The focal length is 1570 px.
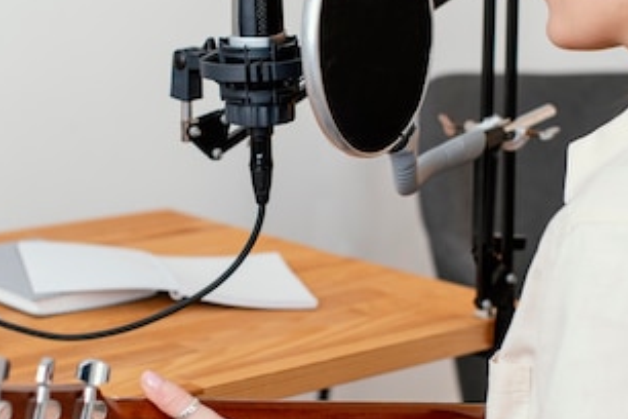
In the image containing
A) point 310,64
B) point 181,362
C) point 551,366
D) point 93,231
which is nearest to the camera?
point 551,366

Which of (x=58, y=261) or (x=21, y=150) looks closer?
(x=58, y=261)

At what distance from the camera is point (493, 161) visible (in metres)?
1.59

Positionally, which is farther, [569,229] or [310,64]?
[310,64]

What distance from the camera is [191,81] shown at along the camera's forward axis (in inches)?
49.7

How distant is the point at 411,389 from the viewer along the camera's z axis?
2.71 meters

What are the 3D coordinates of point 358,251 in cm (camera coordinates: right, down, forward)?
(7, 7, 257)

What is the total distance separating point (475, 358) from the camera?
6.74 feet

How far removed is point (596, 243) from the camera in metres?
0.91

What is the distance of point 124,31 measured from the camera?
219cm

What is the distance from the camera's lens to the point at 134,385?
1.37 metres

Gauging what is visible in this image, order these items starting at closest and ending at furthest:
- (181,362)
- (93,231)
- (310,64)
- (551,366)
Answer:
1. (551,366)
2. (310,64)
3. (181,362)
4. (93,231)

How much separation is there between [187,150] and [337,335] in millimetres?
828

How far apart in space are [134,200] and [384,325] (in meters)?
0.76

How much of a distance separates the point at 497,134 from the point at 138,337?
40 centimetres

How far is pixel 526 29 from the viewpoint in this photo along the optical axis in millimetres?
2792

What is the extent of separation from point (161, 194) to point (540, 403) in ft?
4.51

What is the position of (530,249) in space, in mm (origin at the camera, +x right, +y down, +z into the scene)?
(303, 56, 2198)

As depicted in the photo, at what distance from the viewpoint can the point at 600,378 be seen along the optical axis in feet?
2.91

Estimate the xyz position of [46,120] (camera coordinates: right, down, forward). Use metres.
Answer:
(-0.36, -0.12, 2.13)

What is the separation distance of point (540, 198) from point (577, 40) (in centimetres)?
116

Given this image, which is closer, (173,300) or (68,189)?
(173,300)

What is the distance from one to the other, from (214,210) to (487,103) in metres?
0.81
